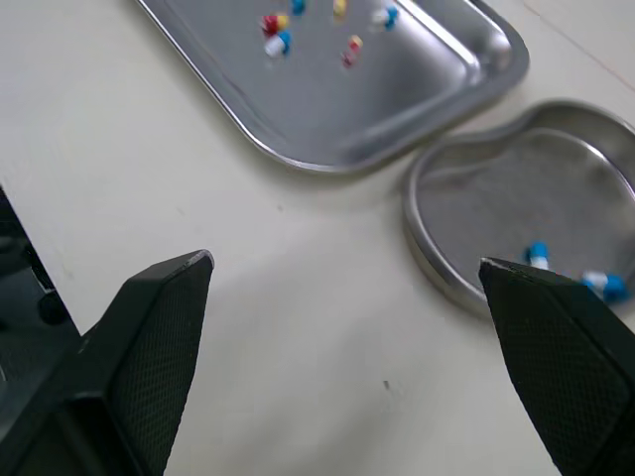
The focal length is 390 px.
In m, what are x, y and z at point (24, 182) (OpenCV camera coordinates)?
(-0.139, -0.028, 0.182)

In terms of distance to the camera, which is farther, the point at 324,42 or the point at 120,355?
the point at 324,42

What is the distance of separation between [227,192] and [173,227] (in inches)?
1.26

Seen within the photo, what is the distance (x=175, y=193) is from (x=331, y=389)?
0.119m

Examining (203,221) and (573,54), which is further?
(573,54)

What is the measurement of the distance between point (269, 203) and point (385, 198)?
6.3 centimetres

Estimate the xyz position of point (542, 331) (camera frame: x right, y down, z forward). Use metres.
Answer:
(0.044, 0.018, 0.074)

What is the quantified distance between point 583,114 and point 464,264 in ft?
0.450

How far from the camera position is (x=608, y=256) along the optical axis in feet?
0.703

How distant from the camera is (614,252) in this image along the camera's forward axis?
0.710 feet

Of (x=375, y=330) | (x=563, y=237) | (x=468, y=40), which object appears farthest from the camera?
(x=468, y=40)

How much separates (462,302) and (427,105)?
5.44 inches

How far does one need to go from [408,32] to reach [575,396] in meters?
0.285

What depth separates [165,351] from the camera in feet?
0.228

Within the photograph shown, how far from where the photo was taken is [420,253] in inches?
7.72

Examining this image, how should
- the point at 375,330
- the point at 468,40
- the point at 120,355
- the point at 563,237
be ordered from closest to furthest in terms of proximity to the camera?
the point at 120,355 < the point at 375,330 < the point at 563,237 < the point at 468,40

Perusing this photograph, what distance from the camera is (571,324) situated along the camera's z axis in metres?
0.066

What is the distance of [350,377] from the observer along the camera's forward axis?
0.163 meters

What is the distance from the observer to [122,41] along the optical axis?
23.3 centimetres

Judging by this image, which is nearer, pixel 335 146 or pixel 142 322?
pixel 142 322

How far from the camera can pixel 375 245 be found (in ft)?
0.643

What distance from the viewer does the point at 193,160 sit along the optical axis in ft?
0.662

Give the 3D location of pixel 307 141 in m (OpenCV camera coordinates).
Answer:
(-0.005, -0.057, 0.217)
